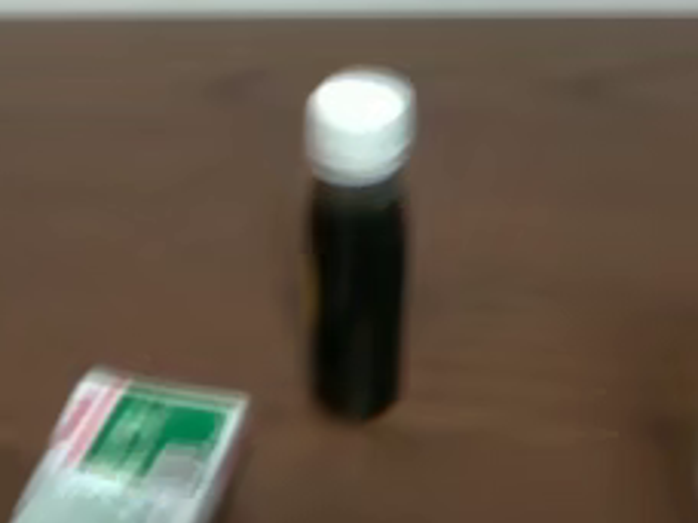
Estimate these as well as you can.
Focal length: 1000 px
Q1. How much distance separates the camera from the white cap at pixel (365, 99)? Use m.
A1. 0.296 metres

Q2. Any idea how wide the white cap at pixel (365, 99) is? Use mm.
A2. 31 millimetres

